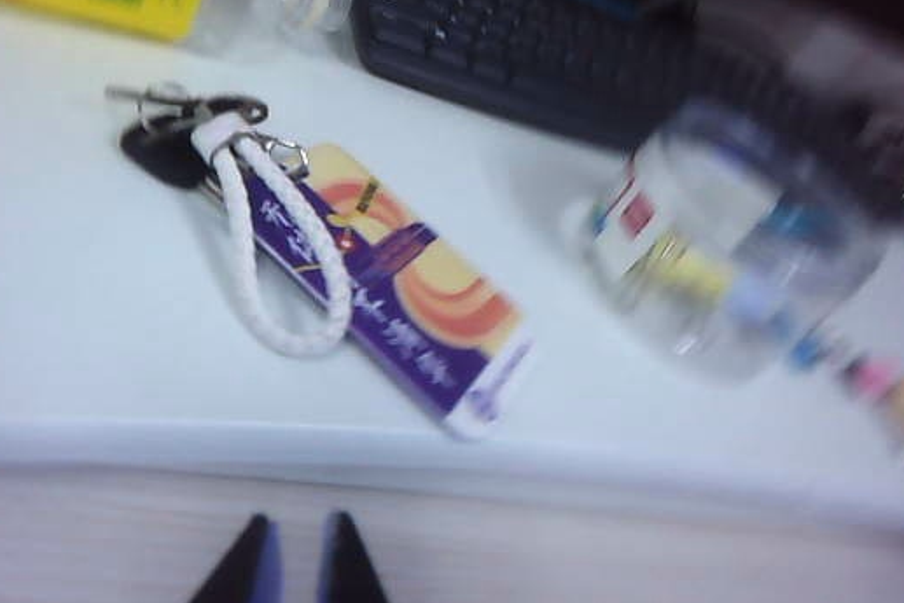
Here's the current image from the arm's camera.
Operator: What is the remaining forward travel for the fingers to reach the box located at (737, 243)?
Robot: 19.4 cm
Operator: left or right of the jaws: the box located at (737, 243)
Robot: right
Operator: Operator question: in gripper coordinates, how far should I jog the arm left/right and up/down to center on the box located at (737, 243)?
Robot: right: 14.0 cm, down: 7.4 cm
